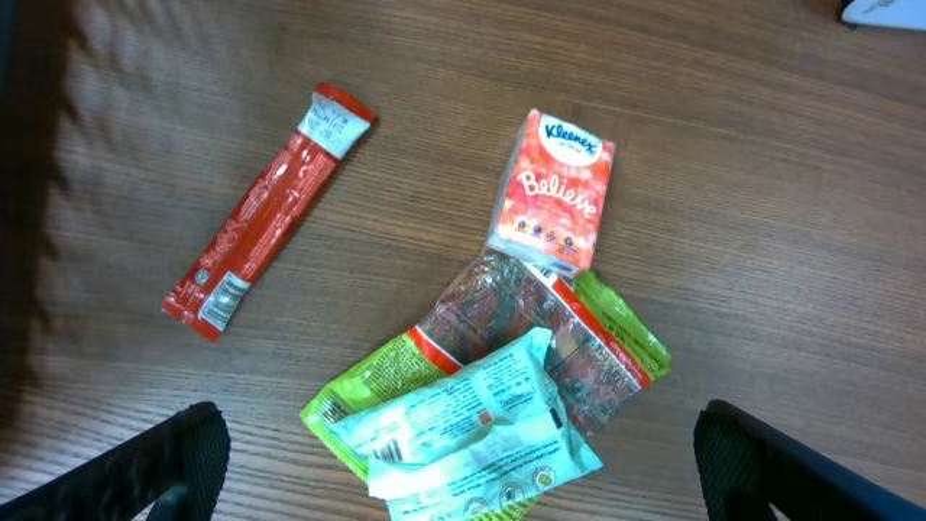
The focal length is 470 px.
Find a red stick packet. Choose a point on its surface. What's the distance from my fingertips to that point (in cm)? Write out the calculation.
Where the fingertips would meet: at (460, 428), depth ≈ 9.5 cm
Red stick packet: at (200, 303), depth ≈ 25.1 cm
Forward = object depth - fingertip depth = 25.1 - 9.5 = 15.6 cm
Right of the fingertips ≈ -14.2 cm
Down from the fingertips ≈ -1.2 cm
Straight-line distance = √(forward² + right² + down²) = √(15.6² + (-14.2)² + (-1.2)²) = 21.1 cm
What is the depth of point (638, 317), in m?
0.29
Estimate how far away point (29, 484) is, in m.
0.26
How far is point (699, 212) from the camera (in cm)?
28.7
